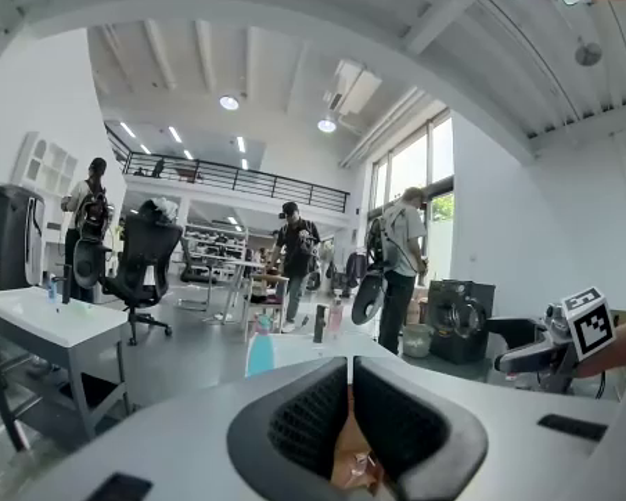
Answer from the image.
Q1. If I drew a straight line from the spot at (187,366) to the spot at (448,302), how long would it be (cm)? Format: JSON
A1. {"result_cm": 268.8}

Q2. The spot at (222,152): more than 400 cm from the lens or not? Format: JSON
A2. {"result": true}

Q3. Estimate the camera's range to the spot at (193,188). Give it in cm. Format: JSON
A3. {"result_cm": 632.3}

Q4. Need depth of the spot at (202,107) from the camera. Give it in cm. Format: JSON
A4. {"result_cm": 638.6}

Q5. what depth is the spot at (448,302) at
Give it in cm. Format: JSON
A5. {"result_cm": 213.5}

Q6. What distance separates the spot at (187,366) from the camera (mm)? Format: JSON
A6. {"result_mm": 1392}

